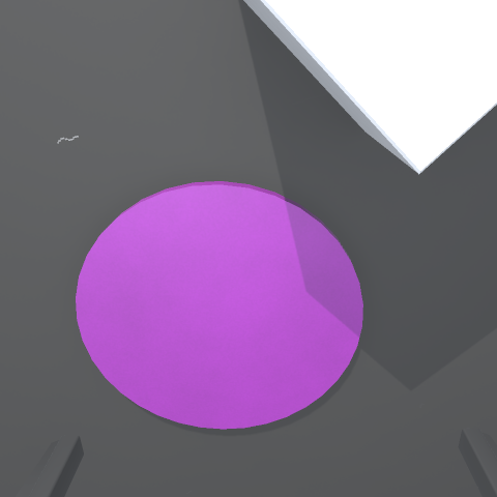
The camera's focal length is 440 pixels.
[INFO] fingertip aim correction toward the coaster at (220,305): left 0.02 metres, up 0.02 metres
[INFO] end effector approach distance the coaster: 0.04 metres
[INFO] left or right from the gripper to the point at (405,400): right
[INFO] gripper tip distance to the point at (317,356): 0.04 metres
